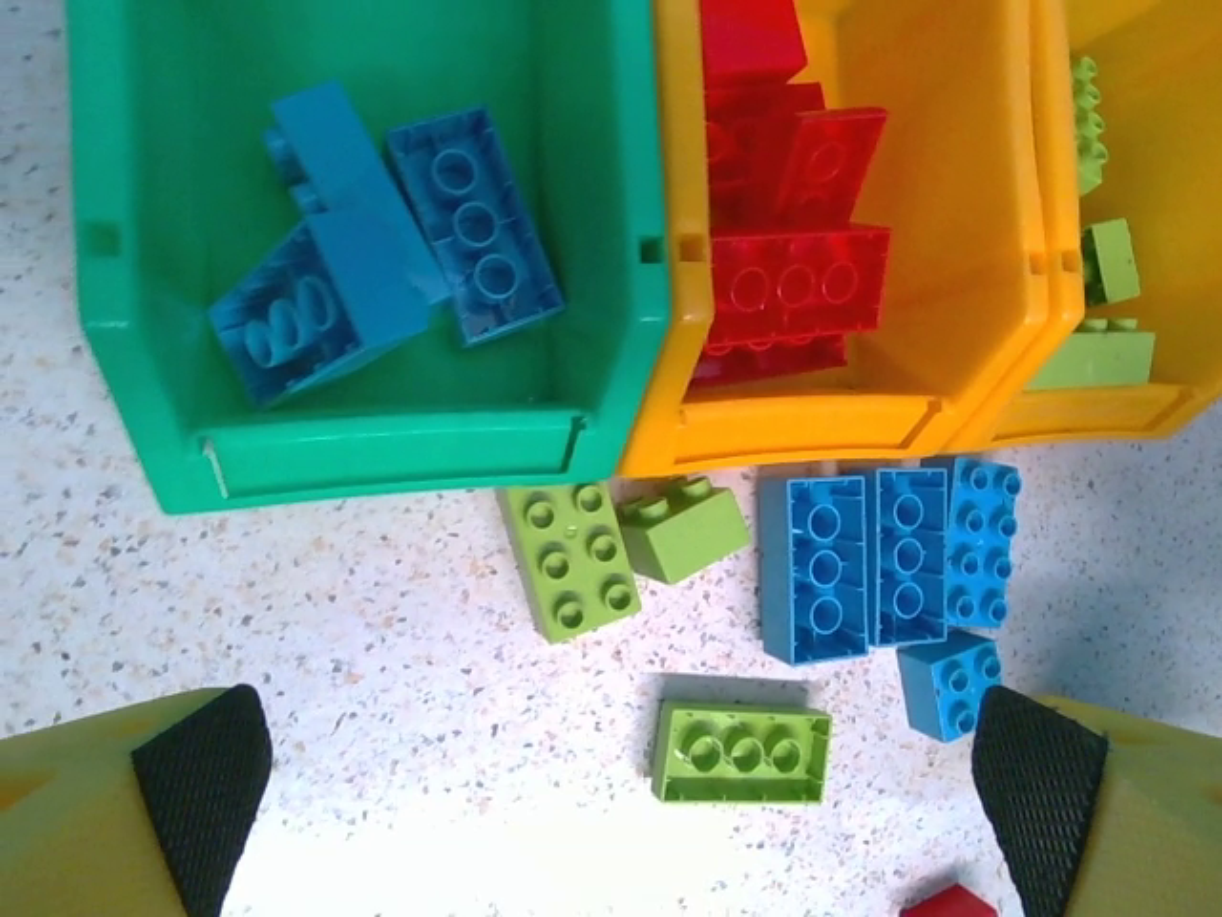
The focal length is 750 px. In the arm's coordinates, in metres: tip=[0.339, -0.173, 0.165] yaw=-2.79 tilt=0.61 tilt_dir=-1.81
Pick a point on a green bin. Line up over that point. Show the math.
Green bin: at (384, 455)
Where the gripper would land: (450, 577)
Gap right in the image ≈ -0.023 m
Gap up in the image ≈ 0.037 m
Image right, in the arm's axes = (cos(yaw), sin(yaw)) = (cos(-2.79), sin(-2.79)) = (-0.939, -0.344)
Image up, in the arm's axes = (-sin(yaw), cos(yaw)) = (0.344, -0.939)
Move = gap right * image right + gap up * image up = -0.023 * (-0.939, -0.344) + 0.037 * (0.344, -0.939) = (0.034, -0.027) m
Goal = tip + move = (0.339, -0.173) + (0.034, -0.027) = (0.373, -0.200) m
Length of the move = sqrt(0.034^2 + (-0.027)^2) = 0.043 m
Lined up before moving (within 0.02 m)? 0.043 >= 0.02, so no
